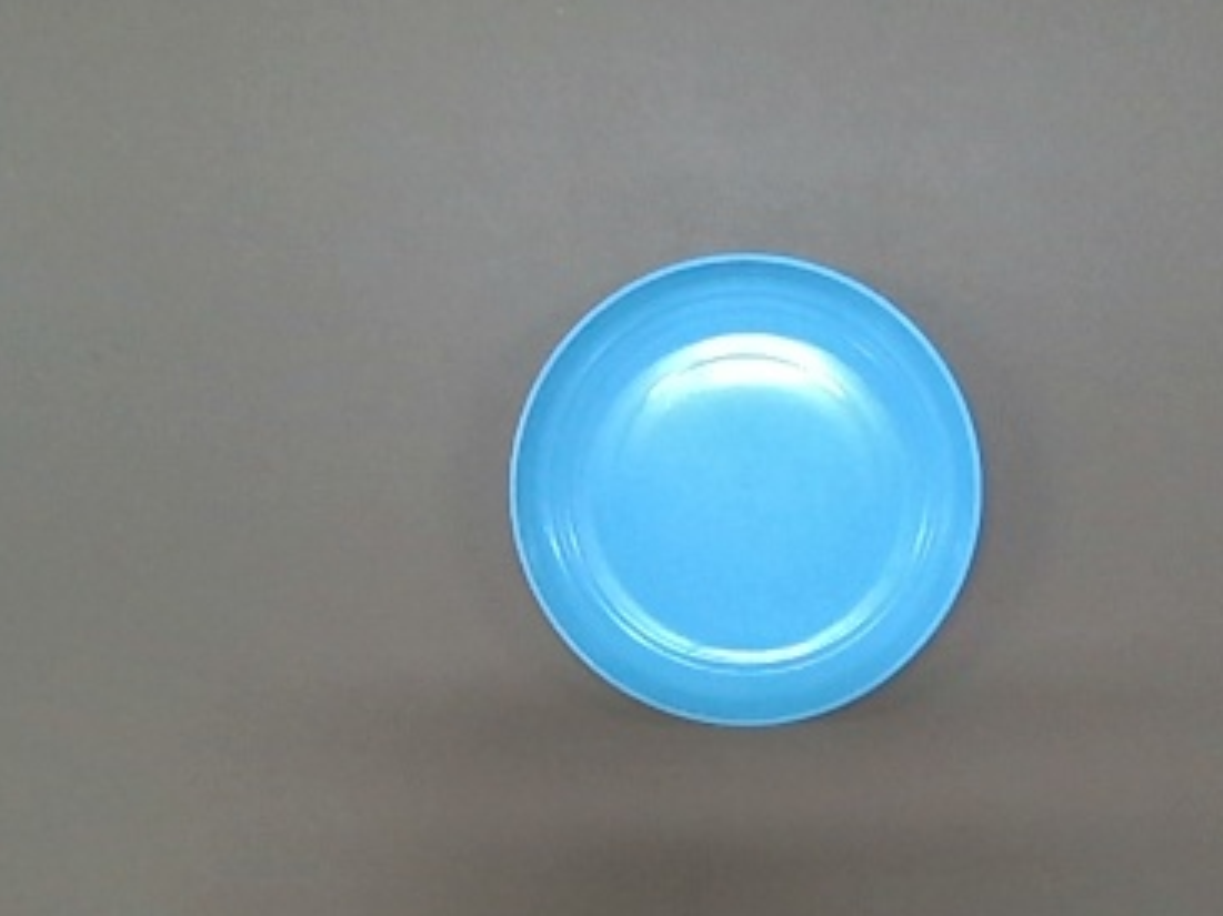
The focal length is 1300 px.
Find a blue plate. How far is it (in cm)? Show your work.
Location: (748, 451)
Endpoints: (511, 491), (981, 491)
Size in the image = 981 - 511 = 470 px
True size ≈ 19.7 cm
Depth = focal length × true size / size in the image = 1300 × 19.7 / 470 = 54.5 cm
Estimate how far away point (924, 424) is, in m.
0.543
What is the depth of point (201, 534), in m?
0.572
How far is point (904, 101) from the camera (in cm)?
53.7
